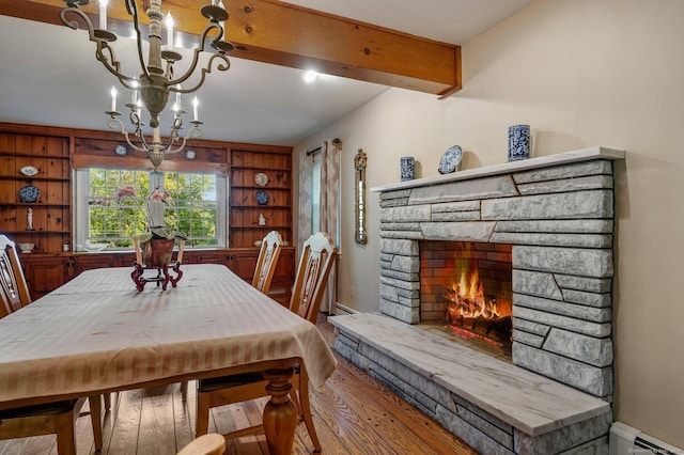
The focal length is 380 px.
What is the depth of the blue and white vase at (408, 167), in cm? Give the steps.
Edge pixels: (407, 156), (408, 180)
Actual size ≈ 20.3 cm
Apparent size = √((408 − 407)² + (180 − 156)²) = 24 px
Depth = focal length × actual size / apparent size = 380 × 20.3 / 24 = 321.4 cm
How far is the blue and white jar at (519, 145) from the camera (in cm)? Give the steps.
Edge pixels: (519, 124), (519, 160)
Actual size ≈ 20.5 cm
Apparent size = 160 − 124 = 36 px
Depth = focal length × actual size / apparent size = 380 × 20.5 / 36 = 216.4 cm
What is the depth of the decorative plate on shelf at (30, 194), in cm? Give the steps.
Edge pixels: (18, 193), (40, 193)
Actual size ≈ 28.3 cm
Apparent size = 40 − 18 = 22 px
Depth = focal length × actual size / apparent size = 380 × 28.3 / 22 = 488.8 cm
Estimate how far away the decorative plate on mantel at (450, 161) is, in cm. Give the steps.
Edge pixels: (454, 144), (447, 174)
Actual size ≈ 21.9 cm
Apparent size = √((454 − 447)² + (174 − 144)²) = 31 px
Depth = focal length × actual size / apparent size = 380 × 21.9 / 31 = 268.5 cm
